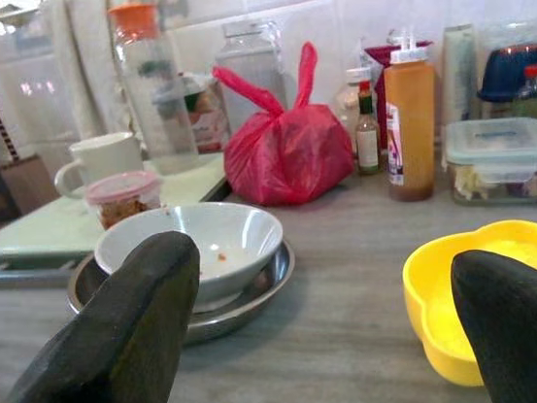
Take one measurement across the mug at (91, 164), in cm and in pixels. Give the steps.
True size ≈ 12.2 cm
Edge pixels: (54, 181), (138, 143)
Size in pixels = √((138 - 54)² + (181 - 143)²) = 92 px
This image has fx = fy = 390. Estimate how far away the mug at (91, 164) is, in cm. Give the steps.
Depth = focal length × true size / size in pixels = 390 × 12.2 / 92 = 51.7 cm
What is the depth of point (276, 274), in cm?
32.9
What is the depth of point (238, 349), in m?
0.287
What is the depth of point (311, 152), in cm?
49.1
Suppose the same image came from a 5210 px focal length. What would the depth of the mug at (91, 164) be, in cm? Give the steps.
Depth = focal length × true size / size in pixels = 5210 × 12.2 / 92 = 690.9 cm
